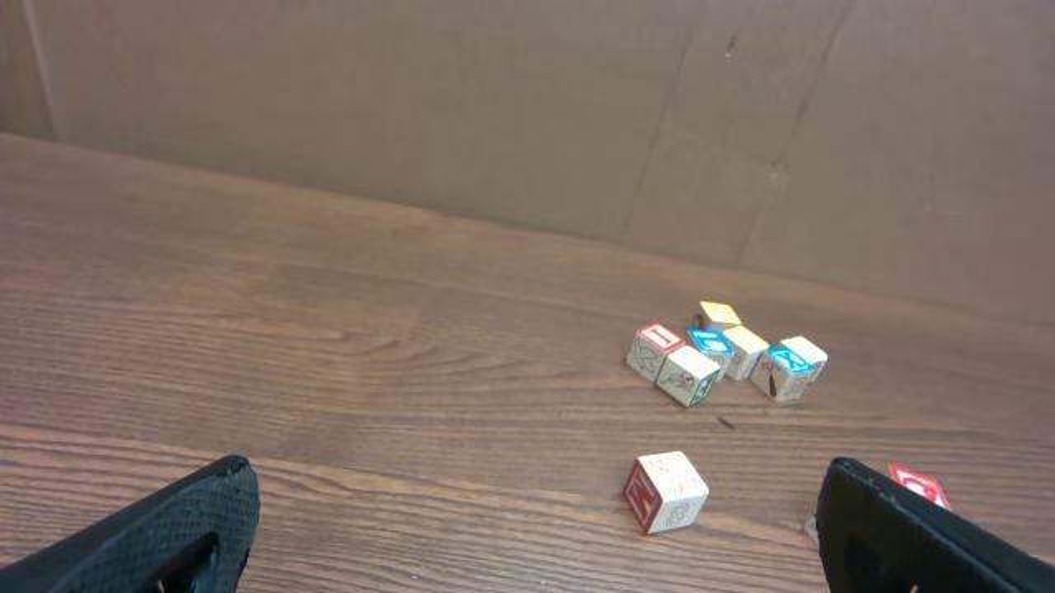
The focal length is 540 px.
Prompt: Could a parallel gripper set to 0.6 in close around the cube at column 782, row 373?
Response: nope

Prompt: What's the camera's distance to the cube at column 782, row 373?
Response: 42 cm

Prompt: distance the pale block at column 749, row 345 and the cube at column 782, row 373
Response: 3 cm

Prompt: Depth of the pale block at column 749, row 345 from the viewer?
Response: 43 cm

